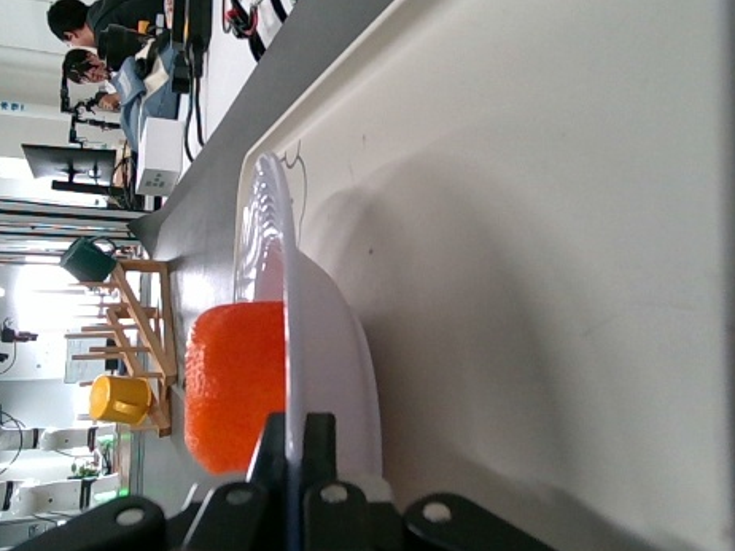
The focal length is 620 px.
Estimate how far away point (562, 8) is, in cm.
14.7
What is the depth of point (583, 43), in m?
0.140
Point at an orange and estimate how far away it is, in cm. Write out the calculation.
Location: (237, 341)
Edge pixels: (234, 303), (234, 470)
Size in pixels = 470 - 303 = 167 px
Real size ≈ 5.2 cm
Depth = focal length * real size / size in pixels = 620 * 5.2 / 167 = 19.3 cm
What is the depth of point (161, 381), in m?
0.950
